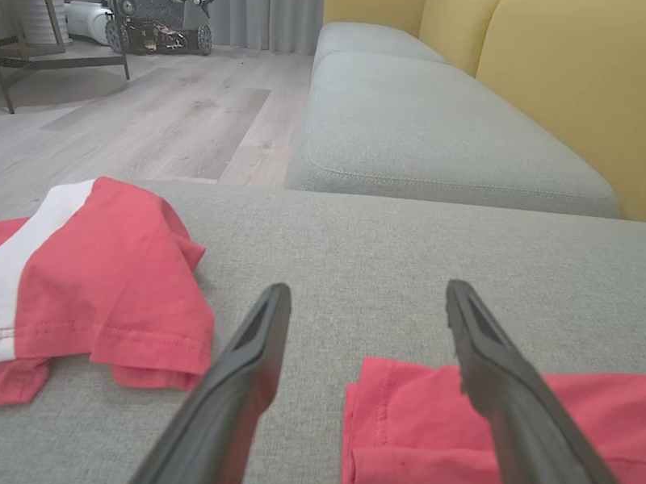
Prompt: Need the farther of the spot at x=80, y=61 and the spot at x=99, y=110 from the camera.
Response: the spot at x=80, y=61

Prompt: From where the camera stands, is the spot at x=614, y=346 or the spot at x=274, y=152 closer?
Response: the spot at x=614, y=346

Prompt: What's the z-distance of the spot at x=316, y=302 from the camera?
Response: 0.28 m

